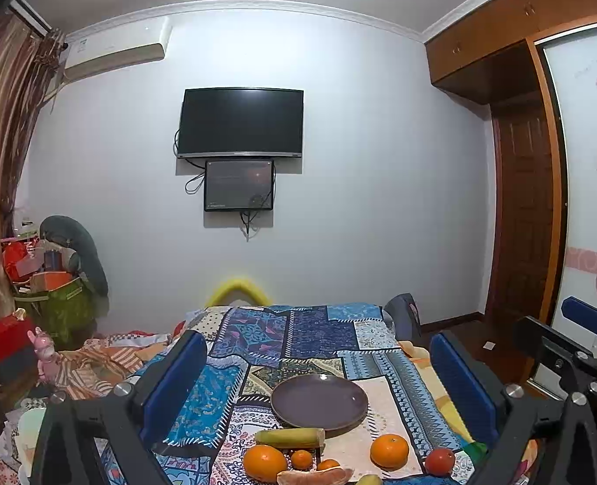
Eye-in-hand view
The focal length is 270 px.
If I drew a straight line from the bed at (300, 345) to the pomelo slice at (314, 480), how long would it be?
0.471 m.

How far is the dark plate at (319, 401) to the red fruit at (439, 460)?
0.274 m.

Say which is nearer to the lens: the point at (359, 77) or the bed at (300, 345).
The bed at (300, 345).

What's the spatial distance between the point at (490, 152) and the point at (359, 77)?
1.330 m.

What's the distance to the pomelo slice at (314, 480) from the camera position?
0.255 m.

